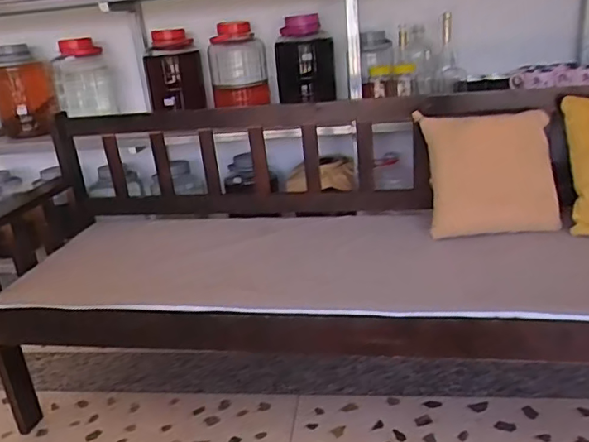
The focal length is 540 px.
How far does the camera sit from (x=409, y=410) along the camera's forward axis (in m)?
1.493

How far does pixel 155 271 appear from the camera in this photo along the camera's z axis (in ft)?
5.448

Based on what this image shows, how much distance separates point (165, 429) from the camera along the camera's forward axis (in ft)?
4.790

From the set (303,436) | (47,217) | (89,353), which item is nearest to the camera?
(303,436)

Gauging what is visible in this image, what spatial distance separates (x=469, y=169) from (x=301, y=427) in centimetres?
82.2

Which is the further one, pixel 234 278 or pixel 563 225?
pixel 234 278

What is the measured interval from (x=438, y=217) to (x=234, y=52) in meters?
0.944

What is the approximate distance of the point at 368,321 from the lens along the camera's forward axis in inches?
47.27

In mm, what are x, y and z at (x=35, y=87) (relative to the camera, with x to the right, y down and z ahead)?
(-1000, -515, 2099)

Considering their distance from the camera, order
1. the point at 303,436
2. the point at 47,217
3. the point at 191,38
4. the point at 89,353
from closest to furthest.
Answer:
the point at 303,436
the point at 47,217
the point at 89,353
the point at 191,38

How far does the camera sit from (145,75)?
207.7cm

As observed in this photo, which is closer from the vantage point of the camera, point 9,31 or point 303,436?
point 303,436

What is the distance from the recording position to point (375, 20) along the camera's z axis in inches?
73.29

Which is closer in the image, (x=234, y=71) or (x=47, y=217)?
(x=47, y=217)

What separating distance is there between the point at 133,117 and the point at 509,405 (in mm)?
1355

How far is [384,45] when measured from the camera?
1895mm

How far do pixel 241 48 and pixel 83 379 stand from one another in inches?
48.37

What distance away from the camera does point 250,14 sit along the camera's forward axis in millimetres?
1968

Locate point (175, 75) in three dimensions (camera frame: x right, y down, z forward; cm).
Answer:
(-42.5, -52.0, 195.1)

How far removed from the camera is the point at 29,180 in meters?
2.247

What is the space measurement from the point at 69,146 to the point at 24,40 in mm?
709

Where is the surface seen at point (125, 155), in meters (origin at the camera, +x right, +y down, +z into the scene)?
(-0.631, -0.245, 2.031)

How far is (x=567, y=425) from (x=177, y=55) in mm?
1690
